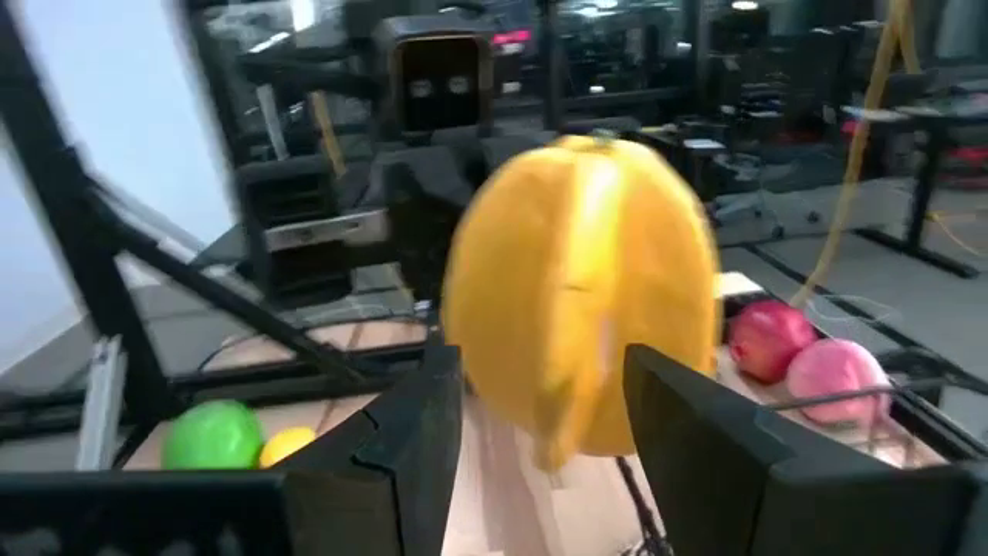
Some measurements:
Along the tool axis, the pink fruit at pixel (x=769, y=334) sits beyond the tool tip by 34 cm.
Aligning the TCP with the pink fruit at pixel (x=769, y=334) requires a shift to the right.
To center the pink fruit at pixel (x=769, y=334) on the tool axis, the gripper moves 25 cm to the right and 16 cm down.
